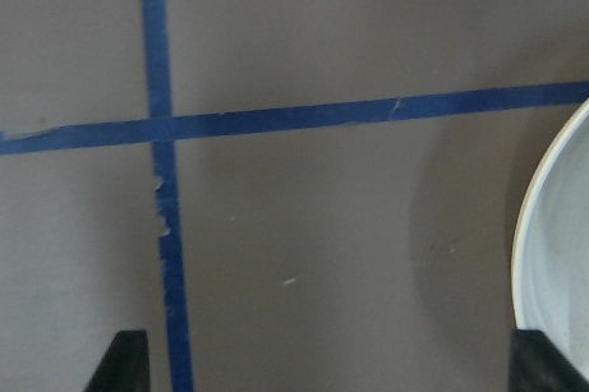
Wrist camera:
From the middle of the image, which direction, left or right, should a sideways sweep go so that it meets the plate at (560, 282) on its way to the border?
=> Right
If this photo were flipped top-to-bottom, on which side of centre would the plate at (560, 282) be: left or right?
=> Right
